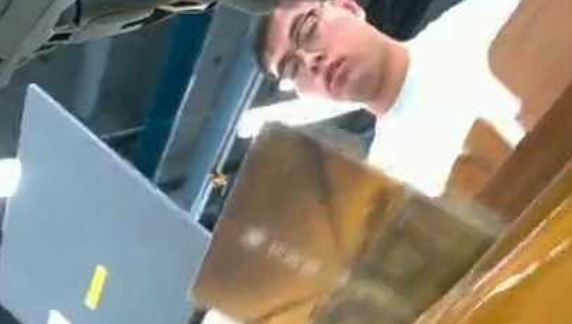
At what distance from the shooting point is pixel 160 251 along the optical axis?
0.57 m

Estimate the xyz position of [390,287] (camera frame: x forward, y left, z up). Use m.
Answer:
(0.100, -0.018, -0.021)

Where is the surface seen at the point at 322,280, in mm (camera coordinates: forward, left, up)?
(104, -7, -20)

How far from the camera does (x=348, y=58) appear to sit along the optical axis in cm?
88.8

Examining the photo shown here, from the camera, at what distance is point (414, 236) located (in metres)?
0.09

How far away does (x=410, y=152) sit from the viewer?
875mm

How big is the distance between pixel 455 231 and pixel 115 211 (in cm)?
52.9

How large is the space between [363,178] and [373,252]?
0.049 feet

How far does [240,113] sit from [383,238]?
10.251ft

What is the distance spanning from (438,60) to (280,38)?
9.11 inches

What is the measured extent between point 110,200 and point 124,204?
0.02 m

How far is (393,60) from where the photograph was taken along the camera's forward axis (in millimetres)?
902

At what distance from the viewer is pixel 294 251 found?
102mm

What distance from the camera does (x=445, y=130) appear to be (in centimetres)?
83.1

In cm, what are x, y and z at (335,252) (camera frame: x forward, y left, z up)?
(9.9, -0.8, -1.5)

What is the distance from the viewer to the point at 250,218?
10.1 centimetres

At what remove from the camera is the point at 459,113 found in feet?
2.67
